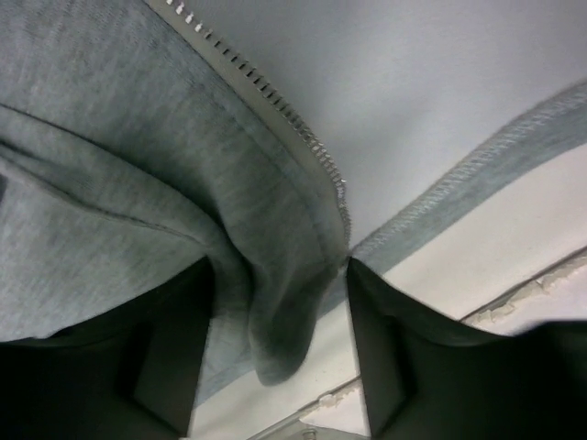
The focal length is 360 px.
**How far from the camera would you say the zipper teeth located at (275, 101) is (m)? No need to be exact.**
0.11 m

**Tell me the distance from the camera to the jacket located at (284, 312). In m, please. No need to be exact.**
0.15 m

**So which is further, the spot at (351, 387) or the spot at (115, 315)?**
the spot at (351, 387)

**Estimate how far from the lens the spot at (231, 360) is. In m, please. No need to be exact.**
0.18 m

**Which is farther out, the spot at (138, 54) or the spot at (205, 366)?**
the spot at (205, 366)

